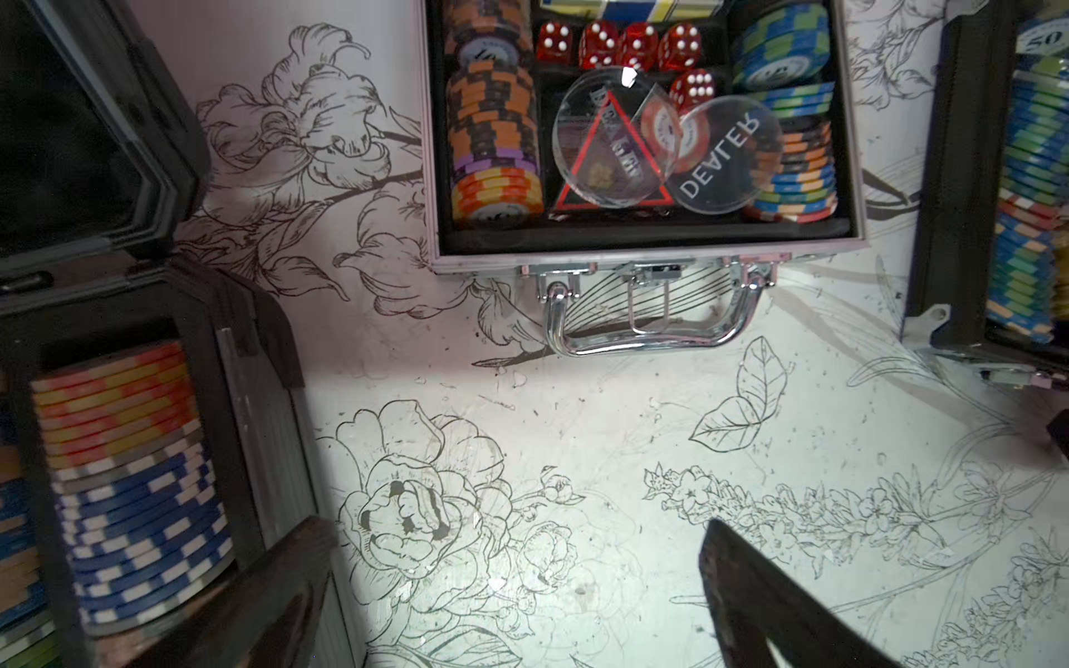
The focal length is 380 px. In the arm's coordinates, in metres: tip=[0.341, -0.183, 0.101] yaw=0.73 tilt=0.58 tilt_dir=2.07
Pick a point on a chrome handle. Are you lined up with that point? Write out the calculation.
Chrome handle: at (677, 337)
Going straight down, the gripper lands at: (492, 455)
Error right in the picture ≈ 0.093 m
Error up in the picture ≈ 0.053 m
Picture right, in the arm's axes = (cos(yaw), sin(yaw)) = (cos(0.73), sin(0.73)) = (0.745, 0.667)
Picture up, in the arm's axes = (-sin(yaw), cos(yaw)) = (-0.667, 0.745)
Move = error right × picture right + error up × picture up = 0.093 × (0.745, 0.667) + 0.053 × (-0.667, 0.745) = (0.034, 0.102) m
New position = tip + move = (0.341, -0.183) + (0.034, 0.102) = (0.375, -0.081) m
Length of the move = √(0.034² + 0.102²) = 0.108 m
Lined up (within 0.02 m)? 0.108 ≥ 0.02, so no
